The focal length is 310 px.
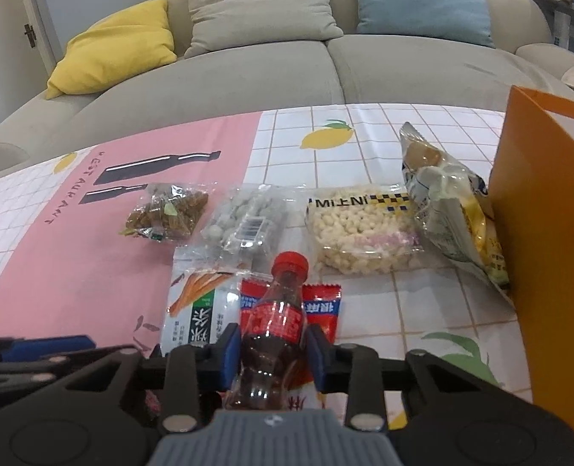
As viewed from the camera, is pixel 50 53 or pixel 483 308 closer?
pixel 483 308

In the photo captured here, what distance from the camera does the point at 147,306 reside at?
20.8 cm

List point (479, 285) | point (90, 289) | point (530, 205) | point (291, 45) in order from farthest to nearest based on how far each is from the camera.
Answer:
point (291, 45) > point (90, 289) > point (479, 285) > point (530, 205)

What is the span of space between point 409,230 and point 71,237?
1.044 feet

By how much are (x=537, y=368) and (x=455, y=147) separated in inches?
10.24

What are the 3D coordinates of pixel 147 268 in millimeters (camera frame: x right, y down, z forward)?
(-110, 27, 235)

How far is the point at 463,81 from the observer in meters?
0.47

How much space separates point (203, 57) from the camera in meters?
0.71

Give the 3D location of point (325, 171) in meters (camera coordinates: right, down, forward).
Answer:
(0.036, -0.059, 0.300)

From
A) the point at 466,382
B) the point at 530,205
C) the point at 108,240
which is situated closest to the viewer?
the point at 466,382

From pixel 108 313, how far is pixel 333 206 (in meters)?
0.18

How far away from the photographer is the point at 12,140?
0.58 meters

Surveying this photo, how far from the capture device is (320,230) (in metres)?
0.22

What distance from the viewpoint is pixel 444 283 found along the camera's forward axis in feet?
0.63

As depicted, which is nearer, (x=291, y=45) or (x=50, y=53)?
(x=291, y=45)

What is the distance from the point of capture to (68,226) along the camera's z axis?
0.30 meters

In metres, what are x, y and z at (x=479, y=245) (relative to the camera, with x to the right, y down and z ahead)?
(0.111, 0.006, 0.160)

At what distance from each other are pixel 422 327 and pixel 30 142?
901mm

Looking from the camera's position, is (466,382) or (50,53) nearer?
(466,382)

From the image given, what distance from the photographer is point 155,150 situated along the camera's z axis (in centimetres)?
39.4

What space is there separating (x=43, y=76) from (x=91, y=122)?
2466mm

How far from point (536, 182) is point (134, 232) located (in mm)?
288

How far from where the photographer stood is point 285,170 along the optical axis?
0.31 m
